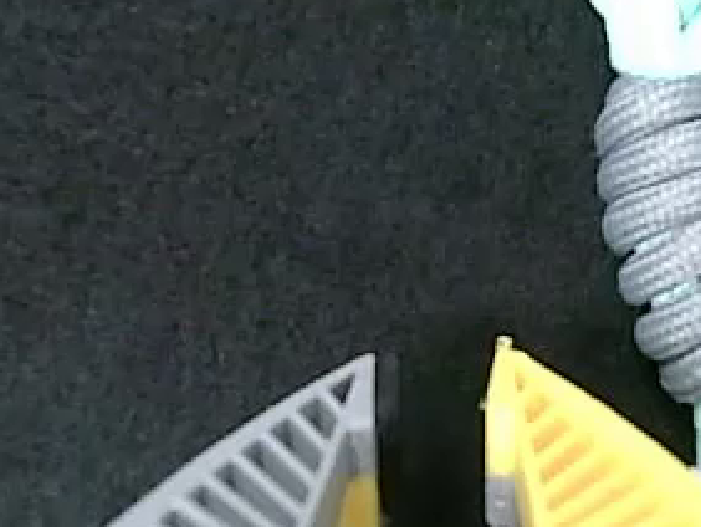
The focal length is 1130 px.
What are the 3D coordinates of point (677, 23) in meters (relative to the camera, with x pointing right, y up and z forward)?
(0.039, 0.028, 0.130)

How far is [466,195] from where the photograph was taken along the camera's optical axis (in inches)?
5.48

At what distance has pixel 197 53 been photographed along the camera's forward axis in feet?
0.465

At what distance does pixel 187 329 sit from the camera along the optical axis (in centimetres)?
14.0

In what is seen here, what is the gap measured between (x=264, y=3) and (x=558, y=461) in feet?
0.223

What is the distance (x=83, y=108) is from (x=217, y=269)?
0.026 m

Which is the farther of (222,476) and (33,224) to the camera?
(33,224)

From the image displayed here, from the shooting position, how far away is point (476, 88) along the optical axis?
0.459 ft

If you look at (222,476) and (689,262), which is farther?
(689,262)

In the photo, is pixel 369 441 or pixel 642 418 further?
pixel 642 418

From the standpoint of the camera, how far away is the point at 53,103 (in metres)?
0.142

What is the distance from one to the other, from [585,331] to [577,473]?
0.032 m

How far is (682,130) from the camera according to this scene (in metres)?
0.130

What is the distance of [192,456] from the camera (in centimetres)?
13.9

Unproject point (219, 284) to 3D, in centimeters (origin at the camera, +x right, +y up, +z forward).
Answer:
(-1.6, -0.3, 14.0)

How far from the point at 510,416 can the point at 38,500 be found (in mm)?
59

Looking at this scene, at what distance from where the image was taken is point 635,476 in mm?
107

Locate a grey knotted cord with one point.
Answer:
[679, 237]
